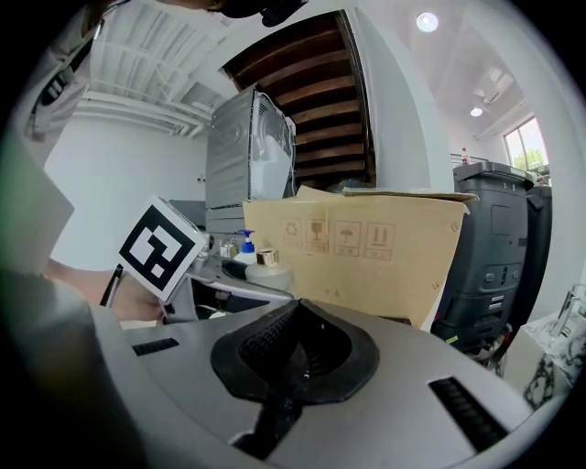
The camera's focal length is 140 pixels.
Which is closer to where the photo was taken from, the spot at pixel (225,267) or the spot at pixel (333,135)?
the spot at pixel (225,267)
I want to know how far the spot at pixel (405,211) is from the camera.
~19.8 cm
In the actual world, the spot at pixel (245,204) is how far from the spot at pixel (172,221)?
~29.2 cm
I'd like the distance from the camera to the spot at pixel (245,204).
~36.9 cm
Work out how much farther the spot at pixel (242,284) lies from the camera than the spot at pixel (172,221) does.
~4.5 cm
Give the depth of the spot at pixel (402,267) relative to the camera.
~22.3 cm
